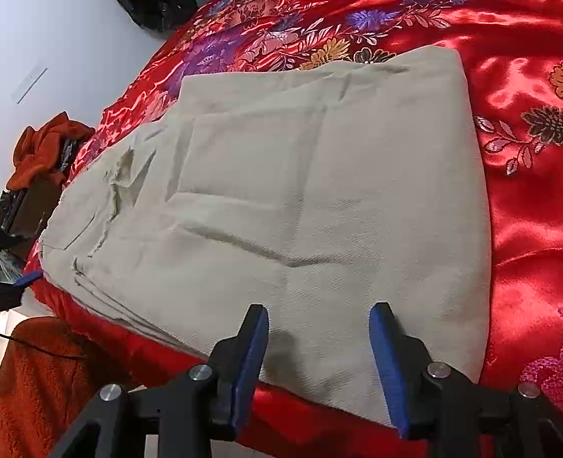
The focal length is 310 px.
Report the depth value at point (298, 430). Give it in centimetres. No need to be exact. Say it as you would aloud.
twelve centimetres
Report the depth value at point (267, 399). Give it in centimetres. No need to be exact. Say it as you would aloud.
thirteen centimetres
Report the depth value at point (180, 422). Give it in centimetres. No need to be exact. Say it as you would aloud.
six centimetres
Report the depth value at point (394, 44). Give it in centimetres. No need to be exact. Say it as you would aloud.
twenty-one centimetres
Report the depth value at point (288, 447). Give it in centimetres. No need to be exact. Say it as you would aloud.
twelve centimetres
